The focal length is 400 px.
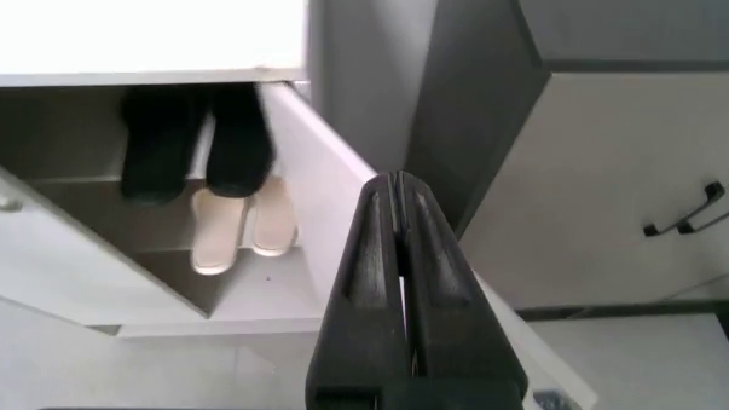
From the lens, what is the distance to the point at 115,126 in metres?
0.571

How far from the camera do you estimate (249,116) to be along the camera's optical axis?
0.520 m

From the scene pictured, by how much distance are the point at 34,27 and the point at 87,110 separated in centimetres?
27.2

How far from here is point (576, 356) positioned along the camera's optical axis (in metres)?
0.954

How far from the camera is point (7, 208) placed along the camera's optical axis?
434mm

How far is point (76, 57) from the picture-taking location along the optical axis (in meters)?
0.313

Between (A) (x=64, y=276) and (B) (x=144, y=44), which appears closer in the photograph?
(B) (x=144, y=44)

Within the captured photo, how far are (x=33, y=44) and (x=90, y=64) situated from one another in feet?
0.200

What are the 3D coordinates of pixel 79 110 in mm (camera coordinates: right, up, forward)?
(-416, 138, 577)

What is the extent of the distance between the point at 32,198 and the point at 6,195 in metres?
0.020

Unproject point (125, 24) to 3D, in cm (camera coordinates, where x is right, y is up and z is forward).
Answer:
(-20.3, 15.3, 33.6)

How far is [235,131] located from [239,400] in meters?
0.693

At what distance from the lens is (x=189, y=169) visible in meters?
0.524

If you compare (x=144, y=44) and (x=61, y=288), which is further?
(x=61, y=288)

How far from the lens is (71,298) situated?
0.707 m

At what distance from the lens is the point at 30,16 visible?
343mm

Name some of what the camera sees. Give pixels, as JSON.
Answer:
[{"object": "door", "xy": [333, 172]}]
